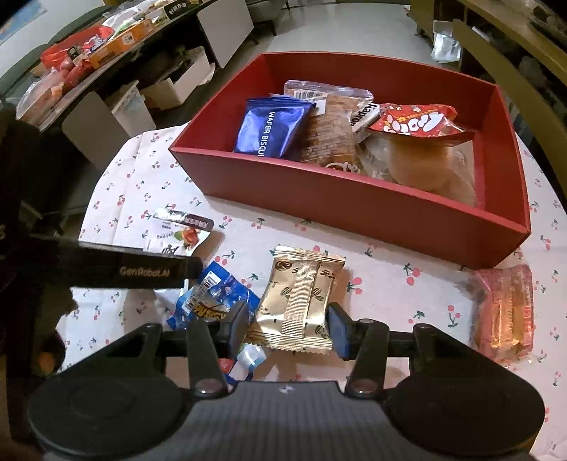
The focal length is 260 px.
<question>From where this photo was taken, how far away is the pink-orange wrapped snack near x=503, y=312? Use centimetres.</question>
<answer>The pink-orange wrapped snack near x=503, y=312 sits about 13.1cm away.</answer>
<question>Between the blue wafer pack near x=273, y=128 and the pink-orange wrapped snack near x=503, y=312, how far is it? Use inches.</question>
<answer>That's roughly 9.6in.</answer>
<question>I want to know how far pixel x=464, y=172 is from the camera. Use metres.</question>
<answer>Roughly 0.170m from the viewpoint.</answer>
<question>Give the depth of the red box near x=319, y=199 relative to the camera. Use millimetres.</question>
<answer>Its depth is about 188mm.</answer>
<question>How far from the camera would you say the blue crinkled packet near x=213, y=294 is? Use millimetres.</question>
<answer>I'd estimate 188mm.</answer>
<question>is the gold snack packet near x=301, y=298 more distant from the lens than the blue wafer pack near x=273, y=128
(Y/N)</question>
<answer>N</answer>
